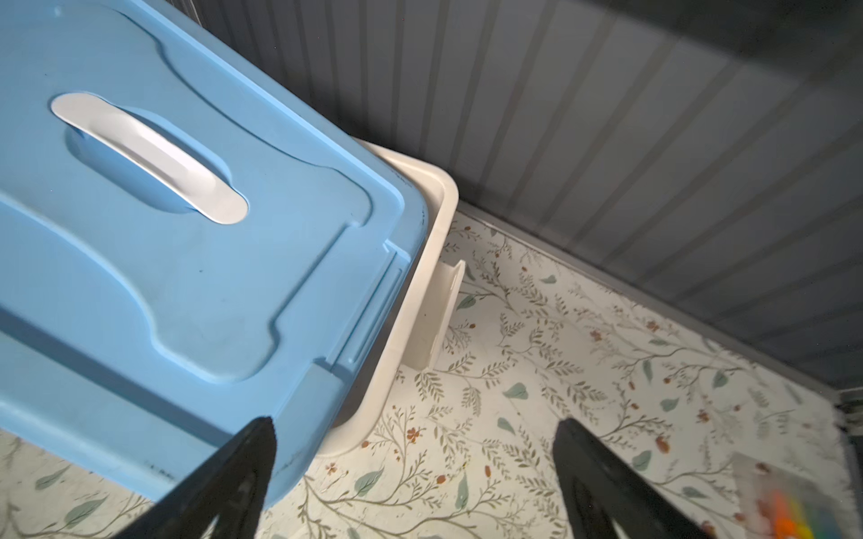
Prompt: How far across, left or right, is the blue lid at [178, 324] from the jaws? Use millimetres.
Response: Left by 118 mm

Prompt: At what distance from the camera does the blue lid at [178, 324] appear? Use millimetres.
Response: 153 mm

